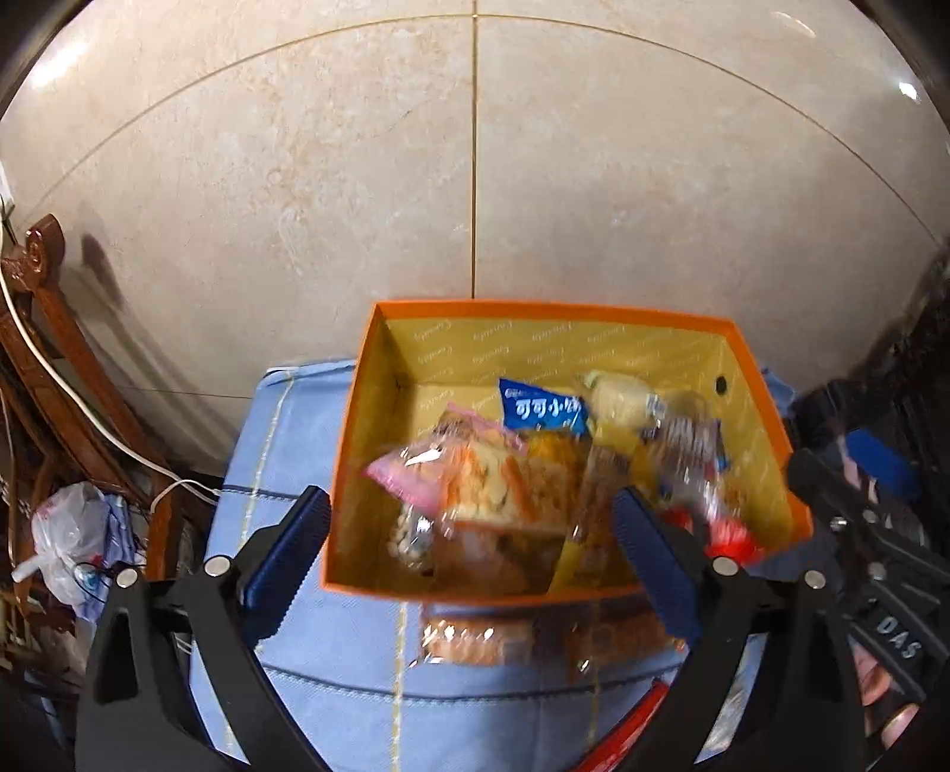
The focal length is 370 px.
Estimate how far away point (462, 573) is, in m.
0.20
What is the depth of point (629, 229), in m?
0.23
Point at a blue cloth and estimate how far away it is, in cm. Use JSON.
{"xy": [338, 658], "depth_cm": 22.0}
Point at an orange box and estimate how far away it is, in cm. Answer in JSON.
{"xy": [427, 355], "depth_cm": 32.8}
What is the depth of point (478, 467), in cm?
19.3
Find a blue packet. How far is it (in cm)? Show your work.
Location: (529, 405)
Opposite edges: (502, 403), (586, 410)
Span in the image = √((586 - 502)² + (410 - 403)²) = 84 px
Real span ≈ 7.7 cm
Distance from the camera = focal length × real span / span in the image = 370 × 7.7 / 84 = 33.9 cm
